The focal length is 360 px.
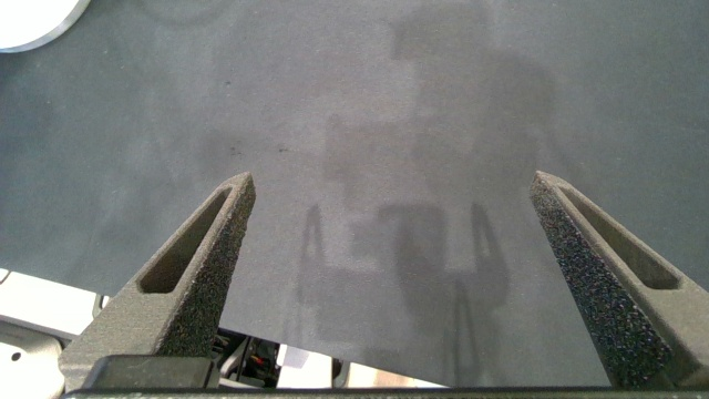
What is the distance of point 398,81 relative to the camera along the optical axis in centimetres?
23.2

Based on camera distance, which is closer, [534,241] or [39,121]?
[534,241]

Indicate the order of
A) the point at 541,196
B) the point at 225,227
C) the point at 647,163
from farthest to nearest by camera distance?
the point at 647,163 → the point at 541,196 → the point at 225,227

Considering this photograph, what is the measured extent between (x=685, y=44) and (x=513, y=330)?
0.664ft

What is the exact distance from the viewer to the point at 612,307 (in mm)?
83

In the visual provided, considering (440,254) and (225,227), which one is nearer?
(225,227)

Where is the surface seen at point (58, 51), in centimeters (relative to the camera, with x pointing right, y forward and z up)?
(-21.6, 25.6, 10.6)

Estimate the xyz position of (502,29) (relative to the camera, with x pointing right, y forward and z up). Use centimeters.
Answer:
(9.1, 22.7, 10.8)

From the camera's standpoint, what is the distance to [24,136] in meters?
0.257

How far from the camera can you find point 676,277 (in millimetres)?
80

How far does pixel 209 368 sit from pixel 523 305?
208mm

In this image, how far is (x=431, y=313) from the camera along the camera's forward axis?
0.228 meters

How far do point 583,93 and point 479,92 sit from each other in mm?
63

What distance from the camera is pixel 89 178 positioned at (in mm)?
252

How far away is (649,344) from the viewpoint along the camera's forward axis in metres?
0.072

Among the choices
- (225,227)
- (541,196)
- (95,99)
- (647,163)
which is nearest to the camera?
(225,227)

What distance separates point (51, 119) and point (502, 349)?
0.346m

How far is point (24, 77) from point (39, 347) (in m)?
0.221

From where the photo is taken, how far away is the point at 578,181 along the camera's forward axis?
221mm

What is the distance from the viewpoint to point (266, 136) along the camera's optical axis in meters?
0.240

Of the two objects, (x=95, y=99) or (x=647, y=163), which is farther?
(x=95, y=99)

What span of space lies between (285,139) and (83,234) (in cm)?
16.0

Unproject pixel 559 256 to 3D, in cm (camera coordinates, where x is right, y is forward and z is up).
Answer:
(6.0, 10.8, -1.7)
